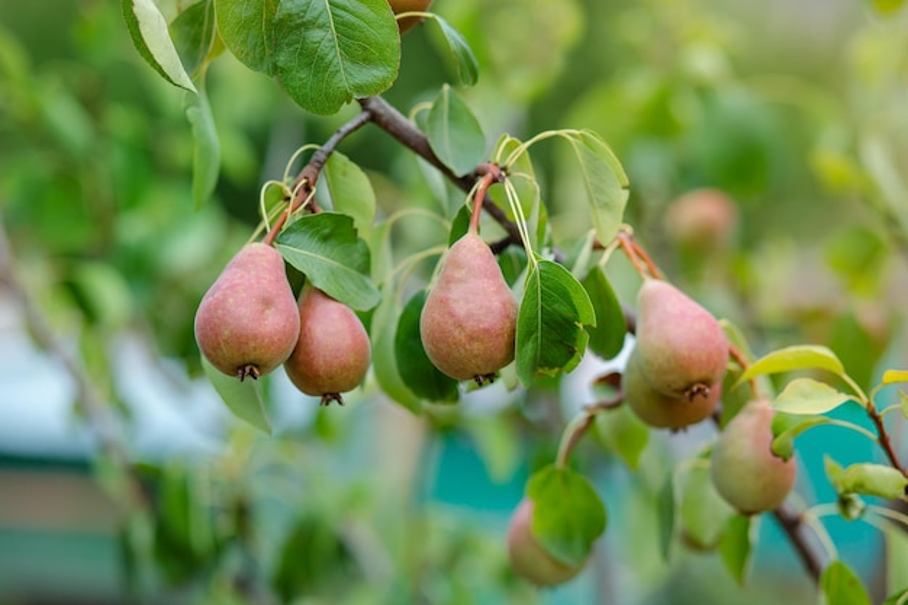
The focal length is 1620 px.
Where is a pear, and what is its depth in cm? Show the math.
Position in the image: (469, 314)
Edges: (467, 379), (470, 232)
Size in the image = √((470 − 467)² + (379 − 232)²) = 147 px
Physical size ≈ 7.9 cm
Depth = focal length × physical size ÷ size in the image = 1620 × 7.9 ÷ 147 = 87.1 cm
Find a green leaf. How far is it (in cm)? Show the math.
Position in the image: (551, 322)
Edges: (543, 375), (559, 264)
Size in the image = √((559 − 543)² + (375 − 264)²) = 112 px
Physical size ≈ 6.0 cm
Depth = focal length × physical size ÷ size in the image = 1620 × 6.0 ÷ 112 = 86.8 cm
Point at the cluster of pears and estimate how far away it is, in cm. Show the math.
Position in the image: (280, 328)
Edges: (208, 290), (366, 372)
Size in the image = √((366 − 208)² + (372 − 290)²) = 178 px
Physical size ≈ 9.5 cm
Depth = focal length × physical size ÷ size in the image = 1620 × 9.5 ÷ 178 = 86.5 cm
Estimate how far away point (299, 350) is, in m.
0.89
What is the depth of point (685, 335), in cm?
91.7
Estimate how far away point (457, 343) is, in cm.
86.1
